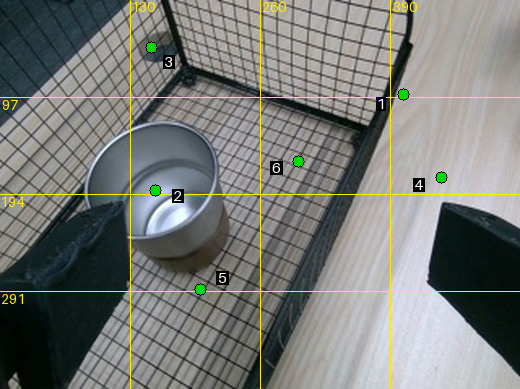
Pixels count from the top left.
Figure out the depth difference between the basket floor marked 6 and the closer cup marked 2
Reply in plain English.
Around 4.4 cm, I think.
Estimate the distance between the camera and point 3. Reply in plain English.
I'd estimate 39.0 cm.
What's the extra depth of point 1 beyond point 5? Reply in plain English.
by 7.8 cm
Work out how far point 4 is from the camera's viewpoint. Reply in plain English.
Point 4 sits about 29.7 cm away.
